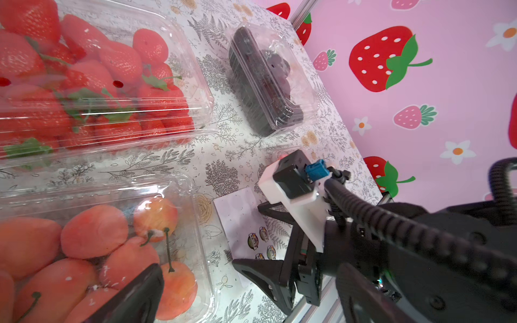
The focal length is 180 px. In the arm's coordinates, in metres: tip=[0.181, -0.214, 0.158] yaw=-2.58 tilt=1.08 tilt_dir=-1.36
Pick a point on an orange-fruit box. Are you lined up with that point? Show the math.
Orange-fruit box: at (98, 251)
Where the gripper would land if lowered vertically: (192, 272)
Offset right in the image ~ -0.077 m
Offset up in the image ~ 0.013 m
Image right, in the arm's axes = (cos(yaw), sin(yaw)) = (cos(-2.58), sin(-2.58)) = (-0.846, -0.533)
Image up, in the arm's axes = (-sin(yaw), cos(yaw)) = (0.533, -0.846)
Move = offset right * image right + offset up * image up = -0.077 * (-0.846, -0.533) + 0.013 * (0.533, -0.846) = (0.072, 0.030) m
New position = tip + move = (0.181, -0.214) + (0.072, 0.030) = (0.253, -0.184) m
Distance to move = sqrt(0.072**2 + 0.030**2) = 0.078 m
Lined up (within 0.02 m)? 0.078 >= 0.02, so no
